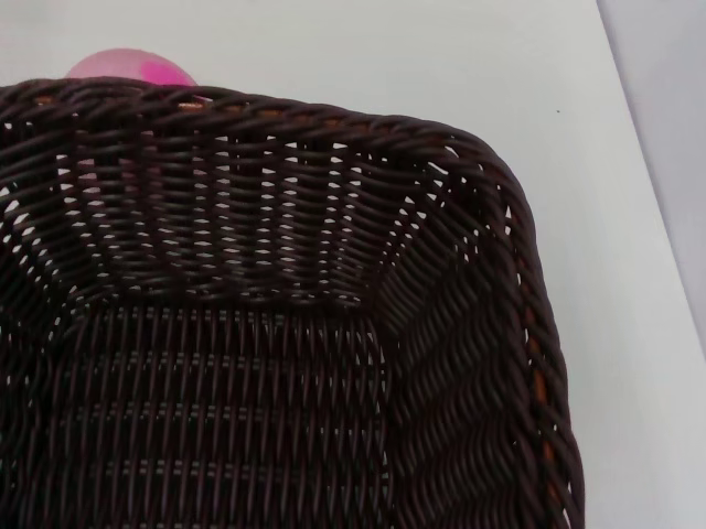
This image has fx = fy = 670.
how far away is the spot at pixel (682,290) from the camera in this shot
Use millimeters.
I'd say 355 mm.

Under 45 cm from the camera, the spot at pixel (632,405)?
yes

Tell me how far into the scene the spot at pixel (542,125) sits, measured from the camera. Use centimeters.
Looks like 39.3 cm.

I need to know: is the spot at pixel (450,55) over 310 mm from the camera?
yes

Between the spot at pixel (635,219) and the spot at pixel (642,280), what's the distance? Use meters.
Around 0.039 m, point to point.

